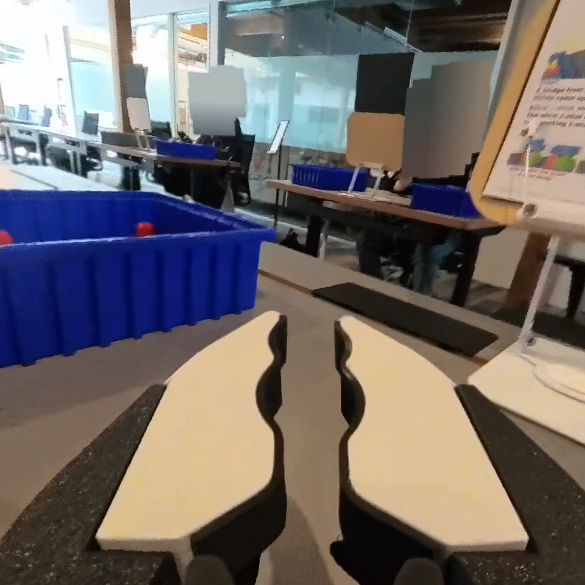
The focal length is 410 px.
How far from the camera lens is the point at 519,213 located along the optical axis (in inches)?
15.77

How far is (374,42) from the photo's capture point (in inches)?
177.61

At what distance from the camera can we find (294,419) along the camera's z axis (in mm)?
312

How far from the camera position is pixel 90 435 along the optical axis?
275 mm

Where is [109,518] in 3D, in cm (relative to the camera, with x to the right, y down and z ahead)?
(-2.9, 3.6, 6.2)

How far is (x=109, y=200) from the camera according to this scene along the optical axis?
0.614 m

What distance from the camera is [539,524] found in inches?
2.28

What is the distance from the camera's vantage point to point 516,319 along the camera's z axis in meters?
1.504

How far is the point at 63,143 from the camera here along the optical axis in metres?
4.414

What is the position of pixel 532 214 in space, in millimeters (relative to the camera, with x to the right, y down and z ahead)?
(232, -71, 398)

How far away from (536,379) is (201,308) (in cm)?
36.9

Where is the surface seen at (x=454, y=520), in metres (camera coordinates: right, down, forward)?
(0.026, 0.036, 0.059)

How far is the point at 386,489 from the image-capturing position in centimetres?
6.5
